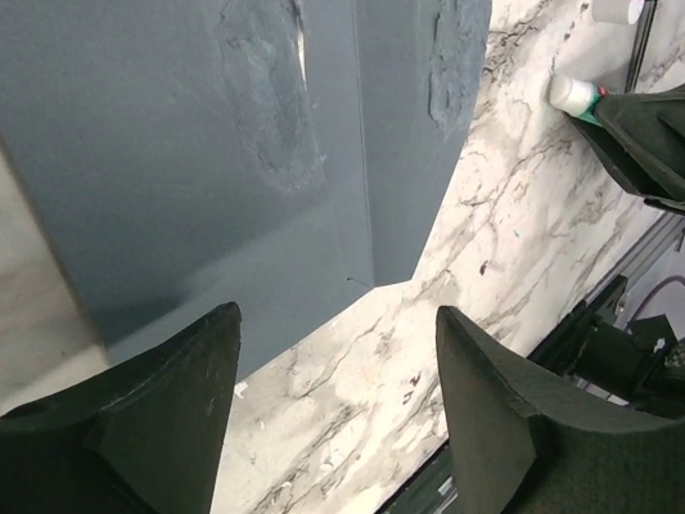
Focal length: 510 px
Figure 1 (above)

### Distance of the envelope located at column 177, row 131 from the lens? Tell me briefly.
Depth: 5.5in.

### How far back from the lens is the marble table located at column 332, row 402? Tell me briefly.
It's 9.7in away.

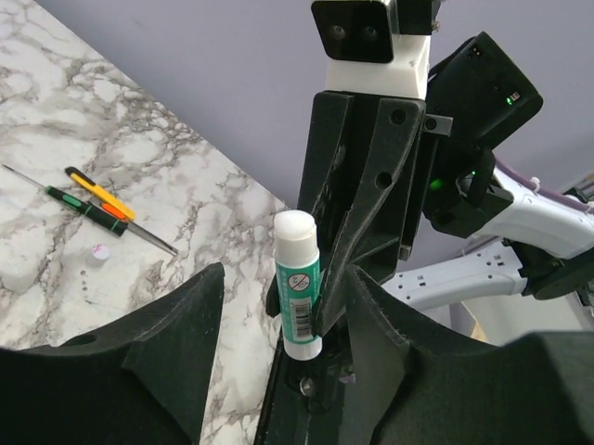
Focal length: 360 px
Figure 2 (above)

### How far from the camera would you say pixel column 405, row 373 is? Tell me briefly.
Looks like 2.5in.

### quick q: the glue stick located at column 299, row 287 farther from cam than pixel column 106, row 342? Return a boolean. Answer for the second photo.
true

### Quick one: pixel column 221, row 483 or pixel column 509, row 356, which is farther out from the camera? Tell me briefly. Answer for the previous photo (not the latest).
Pixel column 221, row 483 lies farther out.

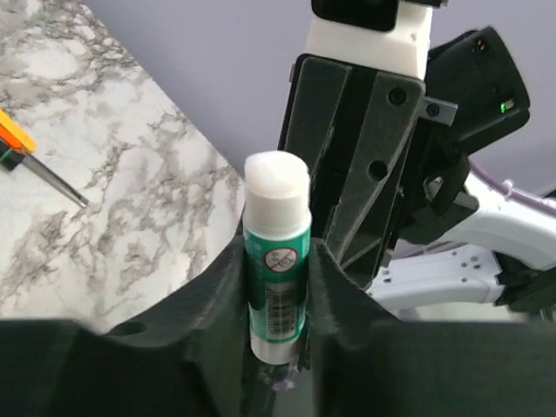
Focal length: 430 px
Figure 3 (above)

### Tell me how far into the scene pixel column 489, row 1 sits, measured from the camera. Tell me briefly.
Approximately 21.7in.

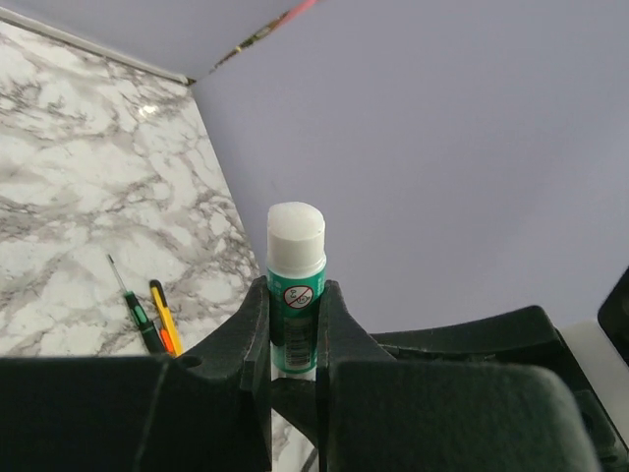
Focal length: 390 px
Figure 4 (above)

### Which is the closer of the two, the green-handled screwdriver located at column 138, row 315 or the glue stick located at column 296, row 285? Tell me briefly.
Going with the glue stick.

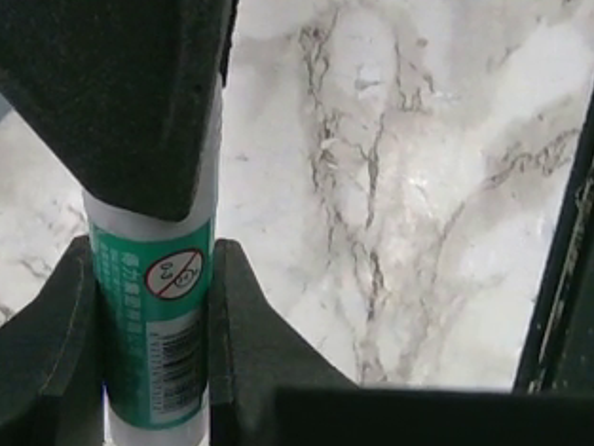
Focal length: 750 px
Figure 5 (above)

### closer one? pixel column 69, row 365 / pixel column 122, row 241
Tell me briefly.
Pixel column 69, row 365.

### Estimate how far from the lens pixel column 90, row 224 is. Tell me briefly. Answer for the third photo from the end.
Depth: 18.2in.

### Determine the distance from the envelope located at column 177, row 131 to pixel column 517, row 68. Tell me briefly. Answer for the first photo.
The distance is about 7.2in.

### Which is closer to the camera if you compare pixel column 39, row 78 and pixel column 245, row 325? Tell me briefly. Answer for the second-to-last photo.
Pixel column 245, row 325 sits closer.

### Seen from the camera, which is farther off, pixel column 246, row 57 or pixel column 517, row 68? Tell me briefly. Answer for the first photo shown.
Farther: pixel column 517, row 68

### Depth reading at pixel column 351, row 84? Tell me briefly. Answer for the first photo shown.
7.0in from the camera.

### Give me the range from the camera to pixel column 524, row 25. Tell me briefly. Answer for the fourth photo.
About 22.3in.

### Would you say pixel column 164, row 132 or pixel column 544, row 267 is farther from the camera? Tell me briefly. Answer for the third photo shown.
Pixel column 164, row 132 is more distant.

